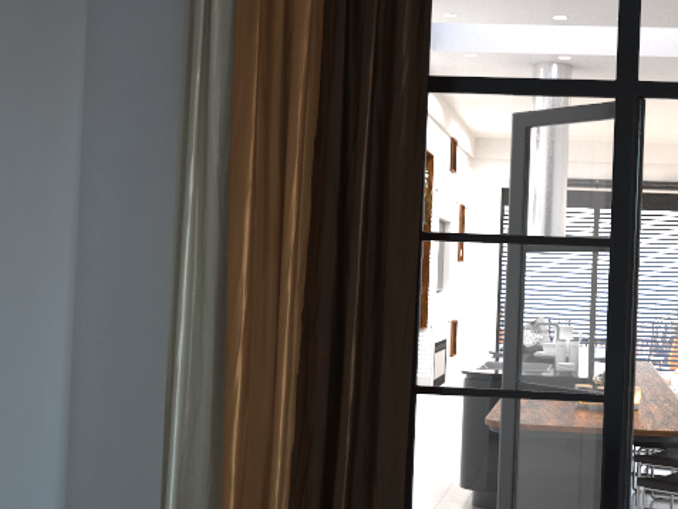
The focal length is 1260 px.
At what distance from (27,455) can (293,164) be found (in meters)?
1.19

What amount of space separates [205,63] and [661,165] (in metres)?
13.0

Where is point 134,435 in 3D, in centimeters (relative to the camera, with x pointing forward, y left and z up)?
(417, 65, -59)

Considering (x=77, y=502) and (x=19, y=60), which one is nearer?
(x=19, y=60)

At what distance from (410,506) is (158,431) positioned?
859 mm

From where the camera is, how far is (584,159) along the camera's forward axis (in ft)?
13.5

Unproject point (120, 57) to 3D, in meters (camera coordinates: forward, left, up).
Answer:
(4.20, 0.70, 0.64)

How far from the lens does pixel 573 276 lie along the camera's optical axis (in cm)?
411

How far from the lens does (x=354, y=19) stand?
3994 millimetres

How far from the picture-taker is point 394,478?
379 cm

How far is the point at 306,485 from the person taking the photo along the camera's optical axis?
394 centimetres

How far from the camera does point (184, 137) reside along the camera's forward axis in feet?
13.5

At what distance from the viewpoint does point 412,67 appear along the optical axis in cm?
388

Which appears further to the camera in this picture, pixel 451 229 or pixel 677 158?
pixel 677 158

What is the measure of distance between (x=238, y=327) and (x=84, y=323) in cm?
56

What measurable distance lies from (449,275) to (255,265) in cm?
65

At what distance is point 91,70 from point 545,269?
1617mm

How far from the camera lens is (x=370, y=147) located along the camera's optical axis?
3.93m

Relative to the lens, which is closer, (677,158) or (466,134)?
(466,134)

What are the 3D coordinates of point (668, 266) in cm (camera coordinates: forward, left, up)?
(1639, -438, -16)

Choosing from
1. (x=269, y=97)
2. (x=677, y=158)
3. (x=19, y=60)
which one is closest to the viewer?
(x=19, y=60)

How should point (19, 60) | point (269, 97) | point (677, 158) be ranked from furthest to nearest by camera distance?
point (677, 158) > point (269, 97) > point (19, 60)

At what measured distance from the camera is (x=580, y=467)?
161 inches
